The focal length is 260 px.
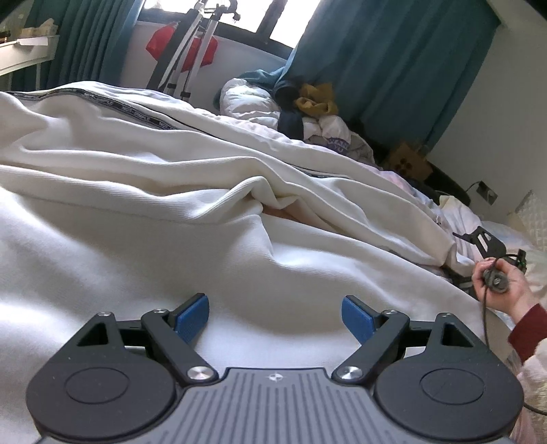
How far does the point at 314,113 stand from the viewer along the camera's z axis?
109.7cm

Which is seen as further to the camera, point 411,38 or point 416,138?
point 416,138

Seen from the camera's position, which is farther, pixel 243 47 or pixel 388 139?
pixel 388 139

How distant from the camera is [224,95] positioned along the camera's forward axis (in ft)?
3.41

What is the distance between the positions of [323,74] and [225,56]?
1.919 feet

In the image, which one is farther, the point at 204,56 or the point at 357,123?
the point at 357,123

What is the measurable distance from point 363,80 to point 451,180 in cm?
96.5

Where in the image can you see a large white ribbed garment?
(143, 191)

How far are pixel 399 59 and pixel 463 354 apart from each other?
192.7cm

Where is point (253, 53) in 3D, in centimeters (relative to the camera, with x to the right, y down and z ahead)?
(-12.4, -107.4, 123.3)

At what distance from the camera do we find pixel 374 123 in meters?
1.61

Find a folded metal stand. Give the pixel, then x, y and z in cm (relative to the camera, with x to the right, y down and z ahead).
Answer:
(204,45), at (-32.6, -89.0, 92.6)

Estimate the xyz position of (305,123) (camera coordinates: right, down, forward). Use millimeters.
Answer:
(140, -505, 1071)

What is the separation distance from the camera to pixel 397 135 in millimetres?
1708

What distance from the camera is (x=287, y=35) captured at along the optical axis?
128.9cm

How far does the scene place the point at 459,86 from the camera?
1.46 m

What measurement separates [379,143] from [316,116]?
33.71 inches

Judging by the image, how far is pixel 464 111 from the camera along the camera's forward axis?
1528mm

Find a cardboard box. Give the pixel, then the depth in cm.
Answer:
(408,160), 157.6 cm

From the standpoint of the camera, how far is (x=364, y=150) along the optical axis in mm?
1196
